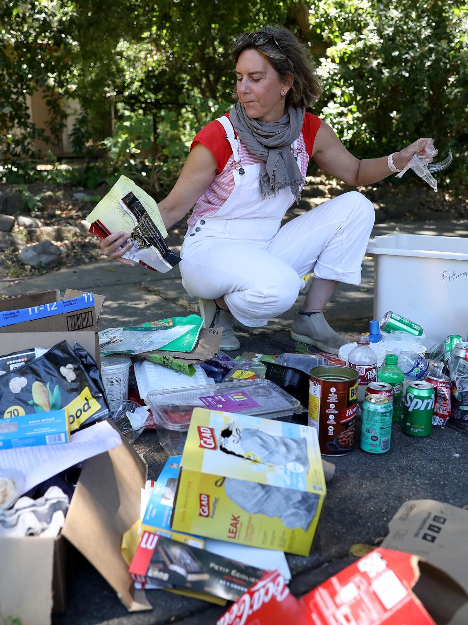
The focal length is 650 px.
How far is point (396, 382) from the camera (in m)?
2.369
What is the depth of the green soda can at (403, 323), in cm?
286.3
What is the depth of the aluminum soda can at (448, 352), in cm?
254.3
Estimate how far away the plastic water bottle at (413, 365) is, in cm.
257.6
